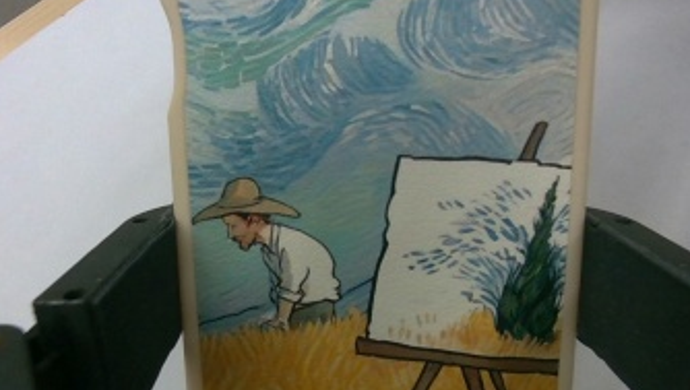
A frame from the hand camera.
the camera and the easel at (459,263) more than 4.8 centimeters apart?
yes
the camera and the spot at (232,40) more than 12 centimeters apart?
no
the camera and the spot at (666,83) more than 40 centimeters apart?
no
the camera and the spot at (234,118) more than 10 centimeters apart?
no
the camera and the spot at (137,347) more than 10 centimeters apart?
no
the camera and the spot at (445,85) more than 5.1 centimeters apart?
yes
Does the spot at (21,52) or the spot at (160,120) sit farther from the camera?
spot at (21,52)
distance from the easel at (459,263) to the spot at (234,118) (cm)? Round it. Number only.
4
